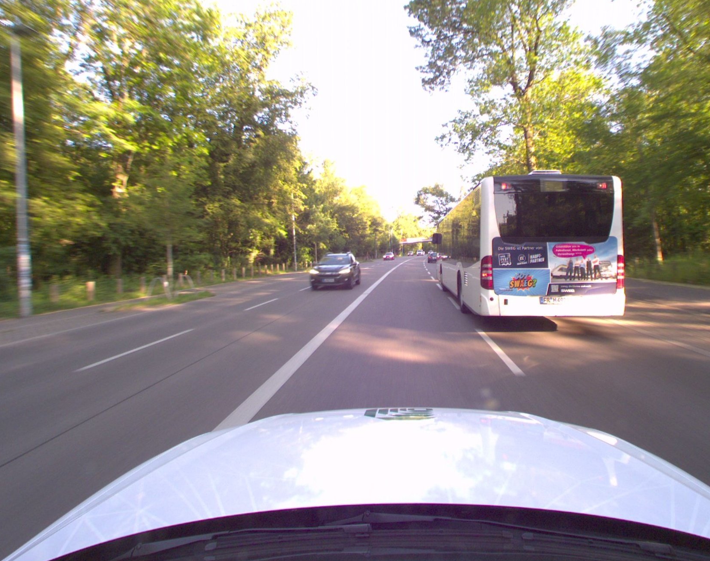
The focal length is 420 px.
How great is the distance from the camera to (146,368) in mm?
6379

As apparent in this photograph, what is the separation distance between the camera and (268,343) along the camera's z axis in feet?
25.7

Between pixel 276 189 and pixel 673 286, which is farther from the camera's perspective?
pixel 276 189

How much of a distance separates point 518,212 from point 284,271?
36344mm

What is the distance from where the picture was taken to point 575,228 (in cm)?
624

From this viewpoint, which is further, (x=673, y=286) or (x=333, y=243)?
(x=333, y=243)

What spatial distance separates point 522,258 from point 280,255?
46205 millimetres

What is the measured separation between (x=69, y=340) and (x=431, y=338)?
7.30m

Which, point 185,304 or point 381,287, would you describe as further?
point 381,287

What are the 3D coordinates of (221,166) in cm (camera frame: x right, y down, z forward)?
(-1025, -884, 3325)

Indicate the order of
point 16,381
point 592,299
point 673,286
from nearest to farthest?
point 592,299, point 16,381, point 673,286

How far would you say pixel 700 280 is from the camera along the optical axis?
12.9 metres

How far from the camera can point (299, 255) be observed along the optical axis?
47.7m

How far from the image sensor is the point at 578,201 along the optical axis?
20.5 ft

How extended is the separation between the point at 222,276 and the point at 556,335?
2416cm

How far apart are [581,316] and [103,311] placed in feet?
48.8

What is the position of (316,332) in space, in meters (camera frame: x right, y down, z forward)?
(-0.71, 1.01, 8.61)

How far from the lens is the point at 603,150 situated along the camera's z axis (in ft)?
64.0

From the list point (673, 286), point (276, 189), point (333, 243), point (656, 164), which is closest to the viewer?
point (673, 286)

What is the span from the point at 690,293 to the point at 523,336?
306 inches

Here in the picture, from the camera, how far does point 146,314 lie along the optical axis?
509 inches

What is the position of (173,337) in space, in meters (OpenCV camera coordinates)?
(-3.61, 1.11, 8.96)

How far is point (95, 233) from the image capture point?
22.3 meters
